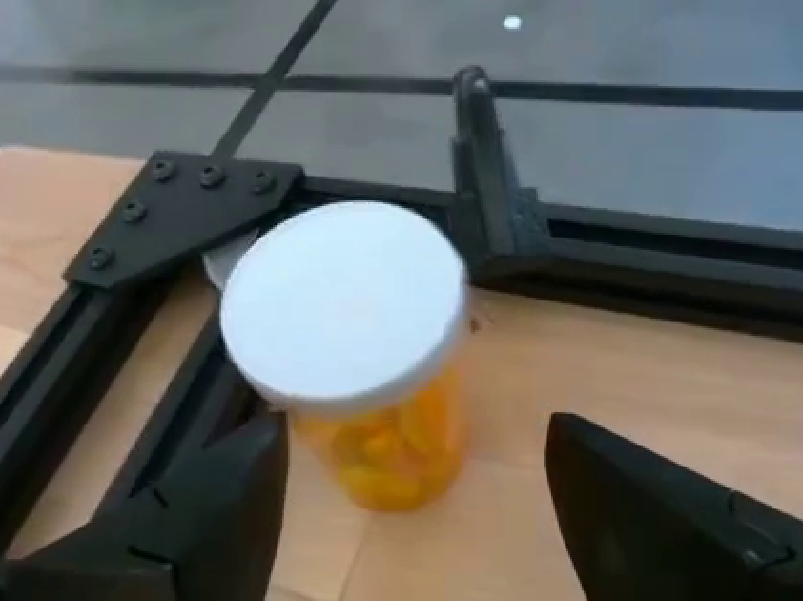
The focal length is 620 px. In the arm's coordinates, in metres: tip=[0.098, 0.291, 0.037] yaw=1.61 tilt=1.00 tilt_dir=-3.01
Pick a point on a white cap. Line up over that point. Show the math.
White cap: at (346, 287)
Spot straight below the gripper: (431, 548)
Offset right in the image ≈ -0.010 m
Offset up in the image ≈ 0.027 m
Image right, in the arm's axes = (cos(yaw), sin(yaw)) = (cos(1.61), sin(1.61)) = (-0.039, 0.999)
Image up, in the arm's axes = (-sin(yaw), cos(yaw)) = (-0.999, -0.039)
Move = offset right × image right + offset up × image up = -0.010 × (-0.039, 0.999) + 0.027 × (-0.999, -0.039) = (-0.027, -0.011) m
Goal = tip + move = (0.098, 0.291) + (-0.027, -0.011) = (0.071, 0.280) m
Distance to move = √((-0.027)² + (-0.011)²) = 0.029 m
Lined up before the move (within 0.02 m)? 0.029 ≥ 0.02, so no
